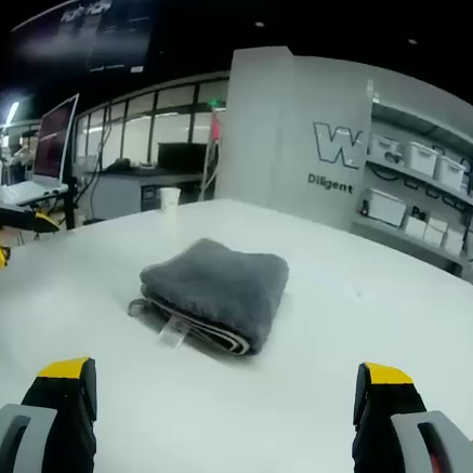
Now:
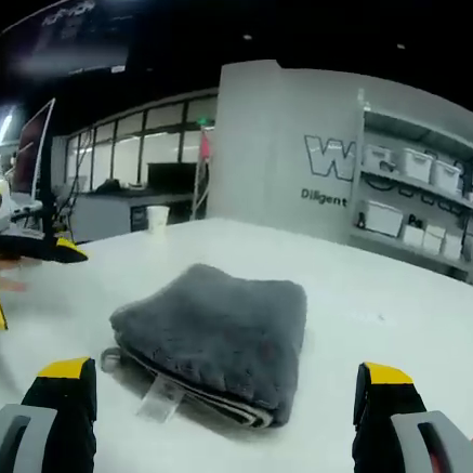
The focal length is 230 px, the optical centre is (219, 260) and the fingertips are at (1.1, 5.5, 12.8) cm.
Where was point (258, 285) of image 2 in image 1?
[249, 256]
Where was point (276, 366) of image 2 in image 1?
[253, 307]
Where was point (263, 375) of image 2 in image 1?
[243, 312]
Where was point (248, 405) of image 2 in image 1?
[232, 332]
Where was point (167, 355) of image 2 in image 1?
[179, 298]
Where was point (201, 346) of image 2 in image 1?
[204, 293]
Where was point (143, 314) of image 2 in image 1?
[163, 272]
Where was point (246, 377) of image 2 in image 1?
[232, 312]
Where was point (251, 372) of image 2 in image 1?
[236, 310]
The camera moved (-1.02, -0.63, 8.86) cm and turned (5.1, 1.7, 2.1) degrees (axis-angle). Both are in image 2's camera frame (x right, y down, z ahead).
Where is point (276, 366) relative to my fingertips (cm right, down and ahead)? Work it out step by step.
In image 1: (253, 307)
Lens distortion: too large to triangulate
Depth ~ 16.3 cm
Right of the camera ~ 4.5 cm
Down from the camera ~ 8.3 cm
Offset = (right, down, depth) - fingertips = (4.5, 8.3, 16.3) - (1.1, 5.5, 12.8) = (3.4, 2.8, 3.5) cm
Is that point where the fingertips would close? no
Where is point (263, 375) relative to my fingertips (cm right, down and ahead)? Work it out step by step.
In image 1: (243, 312)
Lens distortion: too large to triangulate
Depth ~ 15.3 cm
Right of the camera ~ 3.3 cm
Down from the camera ~ 8.5 cm
Offset = (right, down, depth) - fingertips = (3.3, 8.5, 15.3) - (1.1, 5.5, 12.8) = (2.2, 3.0, 2.5) cm
Is that point where the fingertips would close? no
